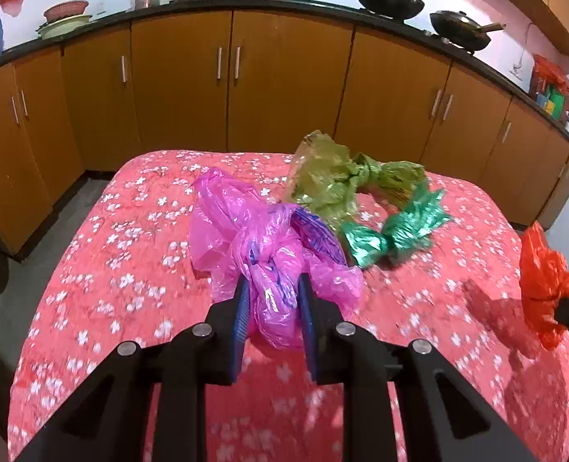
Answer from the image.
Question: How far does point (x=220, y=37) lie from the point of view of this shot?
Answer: 59.6 cm.

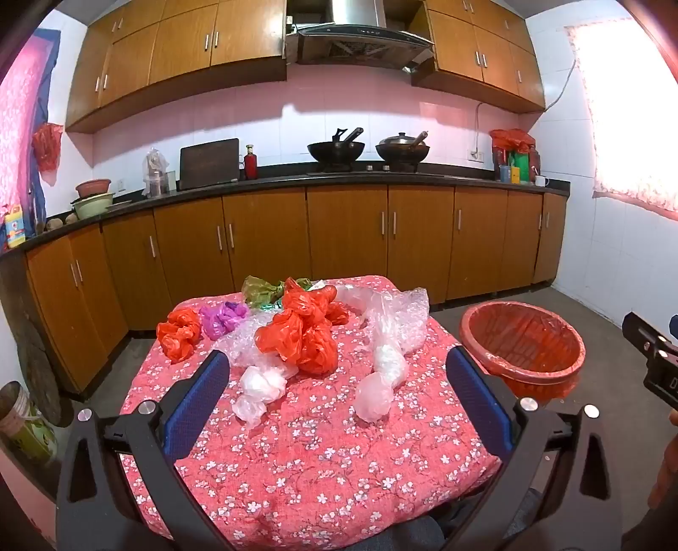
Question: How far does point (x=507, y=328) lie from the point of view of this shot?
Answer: 52.8 cm.

